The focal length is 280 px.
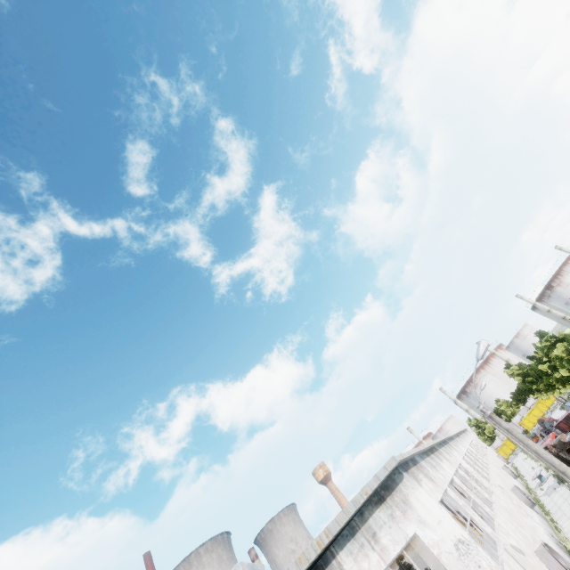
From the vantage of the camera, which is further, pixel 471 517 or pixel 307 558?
pixel 471 517

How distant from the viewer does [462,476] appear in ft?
68.9

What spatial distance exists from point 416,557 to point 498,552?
63.3 feet

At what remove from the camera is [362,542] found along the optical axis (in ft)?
40.5

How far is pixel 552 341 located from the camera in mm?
34531

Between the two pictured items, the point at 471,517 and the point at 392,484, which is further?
the point at 471,517

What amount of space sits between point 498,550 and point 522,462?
61.3 metres

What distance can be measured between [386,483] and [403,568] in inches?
1300

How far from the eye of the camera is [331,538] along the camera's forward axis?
12469 millimetres

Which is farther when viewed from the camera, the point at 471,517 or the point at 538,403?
the point at 538,403

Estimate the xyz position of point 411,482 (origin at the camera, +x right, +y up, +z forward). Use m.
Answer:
(5.40, -8.45, 12.21)

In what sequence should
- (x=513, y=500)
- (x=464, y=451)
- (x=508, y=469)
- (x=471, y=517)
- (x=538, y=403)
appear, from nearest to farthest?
(x=471, y=517) < (x=513, y=500) < (x=464, y=451) < (x=508, y=469) < (x=538, y=403)

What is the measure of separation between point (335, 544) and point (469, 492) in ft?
33.8

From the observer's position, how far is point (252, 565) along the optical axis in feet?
21.8

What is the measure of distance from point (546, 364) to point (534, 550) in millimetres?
40119

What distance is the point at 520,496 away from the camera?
2806 centimetres

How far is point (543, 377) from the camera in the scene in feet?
155

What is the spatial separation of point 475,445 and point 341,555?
148ft

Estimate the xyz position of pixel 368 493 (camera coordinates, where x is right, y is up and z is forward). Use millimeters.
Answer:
(3609, -9051, 12352)

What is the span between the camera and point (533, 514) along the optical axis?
25953 millimetres

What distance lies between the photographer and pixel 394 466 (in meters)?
12.4

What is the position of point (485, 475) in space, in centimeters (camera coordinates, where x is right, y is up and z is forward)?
(1940, -1837, 2753)

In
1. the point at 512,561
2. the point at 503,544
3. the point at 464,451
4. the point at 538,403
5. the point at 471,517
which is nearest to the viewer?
the point at 512,561
